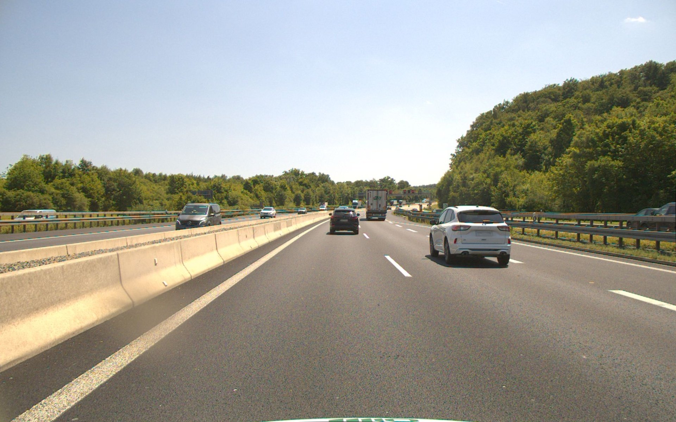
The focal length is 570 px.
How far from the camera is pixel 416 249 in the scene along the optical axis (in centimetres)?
2230

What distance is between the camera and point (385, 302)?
946 centimetres

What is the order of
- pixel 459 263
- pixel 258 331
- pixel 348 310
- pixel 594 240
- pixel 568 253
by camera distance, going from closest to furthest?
1. pixel 258 331
2. pixel 348 310
3. pixel 459 263
4. pixel 568 253
5. pixel 594 240

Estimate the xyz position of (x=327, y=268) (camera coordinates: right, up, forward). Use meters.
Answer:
(-0.40, -1.52, 14.91)

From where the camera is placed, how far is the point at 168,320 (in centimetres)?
771

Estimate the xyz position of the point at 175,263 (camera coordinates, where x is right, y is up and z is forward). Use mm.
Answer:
(-3411, -1089, 11523)

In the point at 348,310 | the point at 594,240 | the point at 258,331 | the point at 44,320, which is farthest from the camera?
the point at 594,240

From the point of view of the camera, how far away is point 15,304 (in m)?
5.76

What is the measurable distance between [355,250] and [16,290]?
15.7 meters

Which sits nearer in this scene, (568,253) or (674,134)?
(568,253)

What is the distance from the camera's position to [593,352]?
6281 mm

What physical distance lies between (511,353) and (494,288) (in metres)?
5.20

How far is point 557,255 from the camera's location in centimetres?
1999

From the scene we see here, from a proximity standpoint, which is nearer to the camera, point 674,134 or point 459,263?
point 459,263

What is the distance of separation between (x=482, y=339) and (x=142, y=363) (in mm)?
3916

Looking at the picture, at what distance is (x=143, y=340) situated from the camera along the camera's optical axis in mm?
6540

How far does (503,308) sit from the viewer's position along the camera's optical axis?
8.99 metres

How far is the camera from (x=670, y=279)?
13.3 m

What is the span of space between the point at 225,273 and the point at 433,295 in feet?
18.4

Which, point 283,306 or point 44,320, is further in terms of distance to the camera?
point 283,306

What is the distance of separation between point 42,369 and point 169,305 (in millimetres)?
3449

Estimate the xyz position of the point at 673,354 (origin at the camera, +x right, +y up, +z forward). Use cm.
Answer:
(355, -151, 612)

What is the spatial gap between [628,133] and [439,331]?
75320mm
